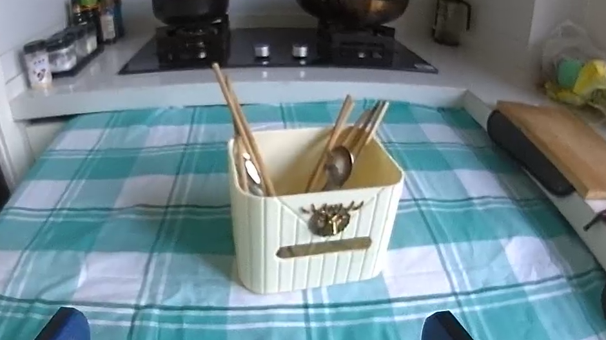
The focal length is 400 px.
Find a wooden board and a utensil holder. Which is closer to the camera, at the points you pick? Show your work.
Wooden board: pixel (591, 164), depth ~ 46.6 cm
Utensil holder: pixel (297, 239), depth ~ 36.6 cm
Compare the depths: 36.6 < 46.6
Answer: utensil holder
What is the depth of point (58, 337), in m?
0.093
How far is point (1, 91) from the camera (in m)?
0.726
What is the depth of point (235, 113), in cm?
41.8
